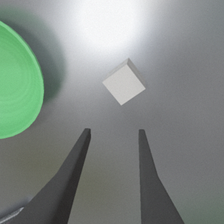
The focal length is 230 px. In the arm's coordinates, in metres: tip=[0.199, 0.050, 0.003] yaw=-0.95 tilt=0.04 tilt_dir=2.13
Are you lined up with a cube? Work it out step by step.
Cube: at (124, 81)
Spot straight below the gripper: (126, 81)
Gap right in the image ≈ -0.001 m
Gap up in the image ≈ 0.000 m
Image right, in the arm's axes = (cos(yaw), sin(yaw)) = (cos(-0.95), sin(-0.95)) = (0.582, -0.813)
Image up, in the arm's axes = (-sin(yaw), cos(yaw)) = (0.813, 0.582)
Move = gap right × image right + gap up × image up = -0.001 × (0.582, -0.813) + 0.000 × (0.813, 0.582) = (-0.001, 0.001) m
New position = tip + move = (0.199, 0.050) + (-0.001, 0.001) = (0.198, 0.051) m
Distance to move = √((-0.001)² + 0.001²) = 0.001 m
Lined up (within 0.02 m)? 0.001 < 0.02, so yes
